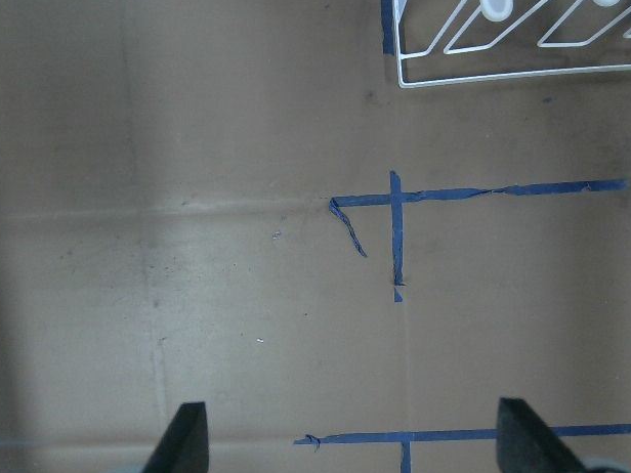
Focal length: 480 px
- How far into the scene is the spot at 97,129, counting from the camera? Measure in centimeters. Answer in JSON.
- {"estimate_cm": 46.9}
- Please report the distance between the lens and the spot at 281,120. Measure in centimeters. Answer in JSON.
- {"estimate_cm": 45.9}
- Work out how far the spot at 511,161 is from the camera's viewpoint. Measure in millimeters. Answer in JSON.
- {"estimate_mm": 450}
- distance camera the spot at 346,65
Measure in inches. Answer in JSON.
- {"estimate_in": 17.7}
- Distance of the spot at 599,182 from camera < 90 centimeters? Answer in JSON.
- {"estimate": true}
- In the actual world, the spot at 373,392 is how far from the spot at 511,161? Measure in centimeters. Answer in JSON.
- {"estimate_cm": 26.2}
